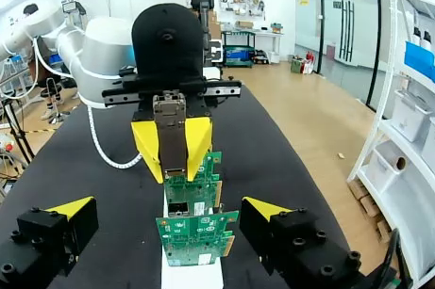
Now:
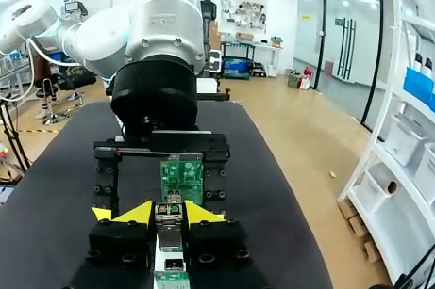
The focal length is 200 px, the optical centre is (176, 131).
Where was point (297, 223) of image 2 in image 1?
[310, 192]
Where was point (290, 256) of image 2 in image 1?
hidden
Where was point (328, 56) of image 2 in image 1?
[329, 40]
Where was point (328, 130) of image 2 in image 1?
[334, 112]
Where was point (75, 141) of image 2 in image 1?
[80, 128]
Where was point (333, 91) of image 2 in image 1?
[336, 75]
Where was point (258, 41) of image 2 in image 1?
[258, 29]
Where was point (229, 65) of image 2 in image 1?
[231, 54]
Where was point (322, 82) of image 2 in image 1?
[324, 66]
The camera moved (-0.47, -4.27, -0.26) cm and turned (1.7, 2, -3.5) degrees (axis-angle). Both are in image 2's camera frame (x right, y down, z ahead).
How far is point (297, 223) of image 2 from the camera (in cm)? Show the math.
In image 1: (310, 192)
Lens distortion: too large to triangulate
Depth: about 30.9 cm
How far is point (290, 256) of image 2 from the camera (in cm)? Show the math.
In image 1: hidden, so can't triangulate
Depth: about 25.2 cm
